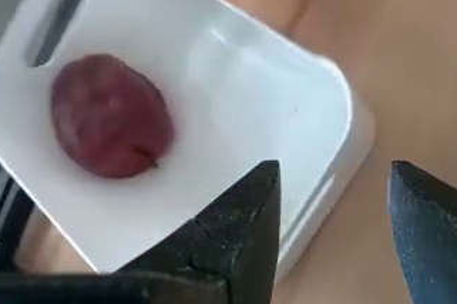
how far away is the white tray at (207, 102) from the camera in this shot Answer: 0.300 m, roughly.
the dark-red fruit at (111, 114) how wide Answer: That'd be about 0.077 m.
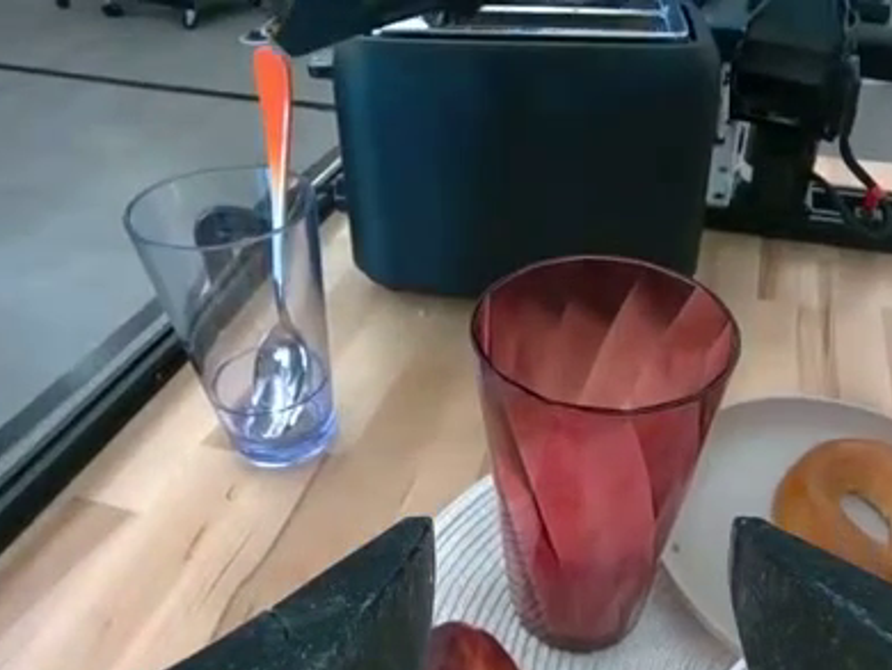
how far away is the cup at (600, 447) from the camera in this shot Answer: 0.231 m, roughly.
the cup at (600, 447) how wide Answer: That'd be about 0.077 m.
